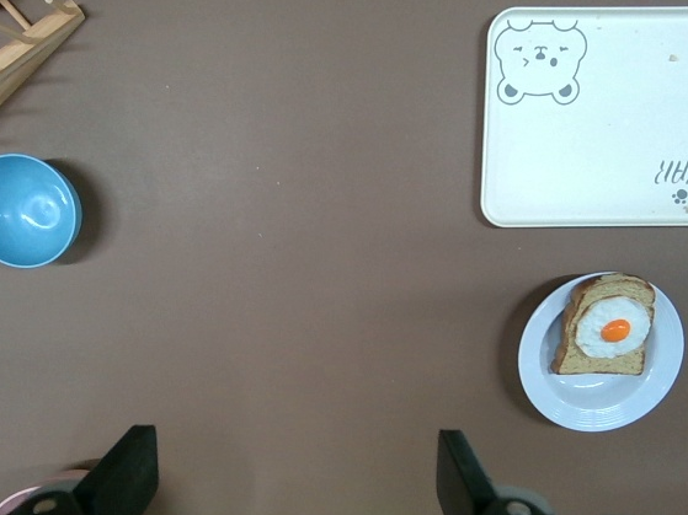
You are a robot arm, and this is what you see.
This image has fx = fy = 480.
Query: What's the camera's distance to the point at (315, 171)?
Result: It's 617 mm away.
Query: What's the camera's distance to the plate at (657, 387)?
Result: It's 650 mm away.
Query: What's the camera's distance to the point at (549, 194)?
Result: It's 633 mm away.
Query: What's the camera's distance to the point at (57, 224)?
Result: It's 596 mm away.
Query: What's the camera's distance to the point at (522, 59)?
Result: It's 610 mm away.
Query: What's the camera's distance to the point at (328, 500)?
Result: It's 676 mm away.
